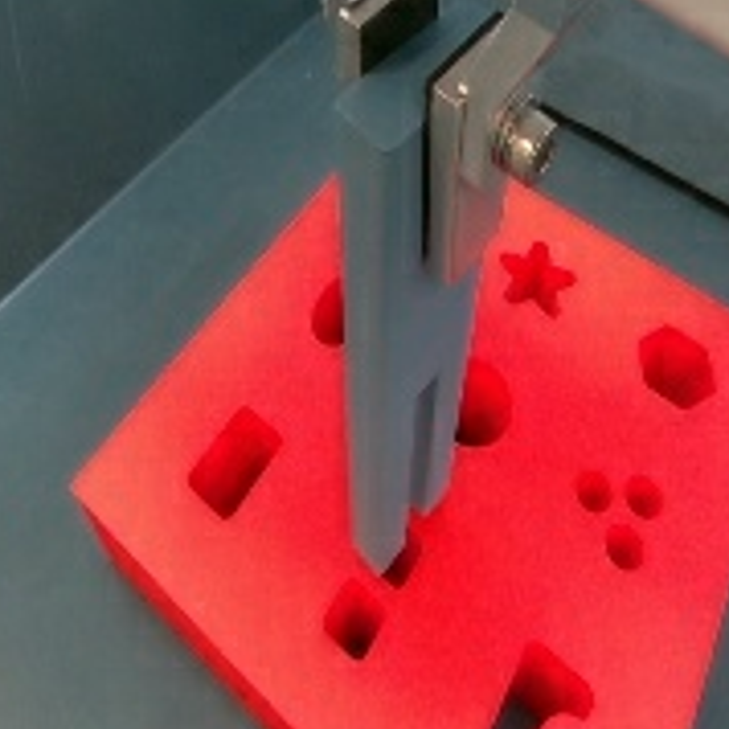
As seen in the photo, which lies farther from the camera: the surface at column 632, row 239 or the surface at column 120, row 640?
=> the surface at column 632, row 239
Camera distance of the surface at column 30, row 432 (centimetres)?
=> 33.1 centimetres
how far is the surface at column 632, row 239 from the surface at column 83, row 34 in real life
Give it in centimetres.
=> 34.0 centimetres
